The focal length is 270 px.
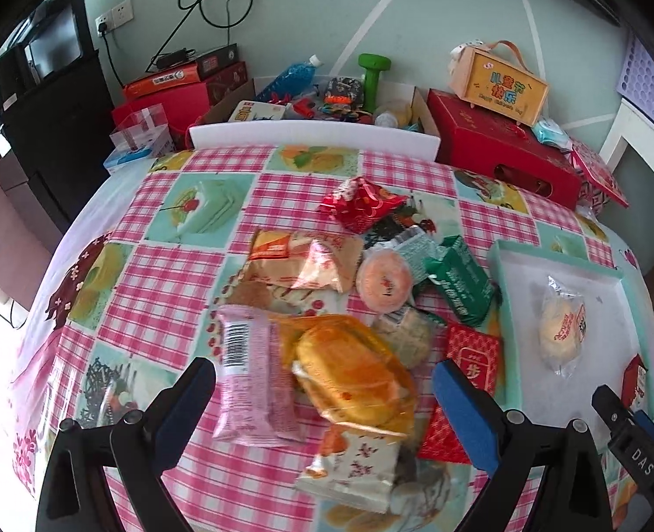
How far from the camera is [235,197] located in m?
0.30

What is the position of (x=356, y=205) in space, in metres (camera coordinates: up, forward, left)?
(0.057, 0.250, -0.027)

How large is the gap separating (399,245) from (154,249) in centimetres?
26.5

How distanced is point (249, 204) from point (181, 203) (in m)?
0.09

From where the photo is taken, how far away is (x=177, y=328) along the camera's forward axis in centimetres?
21.1

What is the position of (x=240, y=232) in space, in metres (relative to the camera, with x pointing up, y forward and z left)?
(0.036, 0.277, 0.092)

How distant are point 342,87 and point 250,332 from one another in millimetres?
557

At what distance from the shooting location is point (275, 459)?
6.08 inches

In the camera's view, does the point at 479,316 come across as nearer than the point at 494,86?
Yes

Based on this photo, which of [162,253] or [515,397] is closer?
[515,397]

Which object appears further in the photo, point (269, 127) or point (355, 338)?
point (269, 127)

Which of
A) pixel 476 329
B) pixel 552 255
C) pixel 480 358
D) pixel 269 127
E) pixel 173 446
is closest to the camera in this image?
pixel 173 446

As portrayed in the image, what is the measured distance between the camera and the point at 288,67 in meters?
0.49

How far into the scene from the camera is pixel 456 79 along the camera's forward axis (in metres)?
0.45

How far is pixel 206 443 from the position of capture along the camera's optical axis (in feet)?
0.51

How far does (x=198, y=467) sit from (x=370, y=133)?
1.445 feet

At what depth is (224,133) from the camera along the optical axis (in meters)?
0.39

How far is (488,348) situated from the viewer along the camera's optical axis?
193 mm

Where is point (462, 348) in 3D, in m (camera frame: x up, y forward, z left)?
(-0.066, 0.194, -0.113)

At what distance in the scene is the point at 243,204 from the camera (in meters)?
0.30

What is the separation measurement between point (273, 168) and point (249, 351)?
0.24 metres

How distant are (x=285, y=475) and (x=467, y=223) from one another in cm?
31.7

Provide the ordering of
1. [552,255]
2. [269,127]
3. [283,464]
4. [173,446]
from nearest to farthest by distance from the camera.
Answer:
[173,446], [283,464], [552,255], [269,127]
